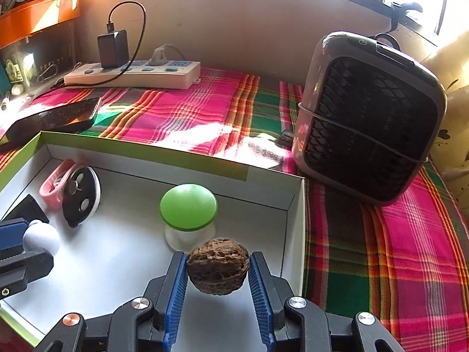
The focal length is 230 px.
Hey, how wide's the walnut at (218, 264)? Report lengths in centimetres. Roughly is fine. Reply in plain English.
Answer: The physical width of the walnut at (218, 264) comes out to 3cm.
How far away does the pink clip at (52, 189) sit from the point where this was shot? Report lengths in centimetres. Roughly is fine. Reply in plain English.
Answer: Seen from the camera, the pink clip at (52, 189) lies at a depth of 16cm.
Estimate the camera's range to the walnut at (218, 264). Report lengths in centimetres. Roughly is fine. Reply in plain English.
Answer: In camera coordinates, the walnut at (218, 264) has a depth of 10cm.
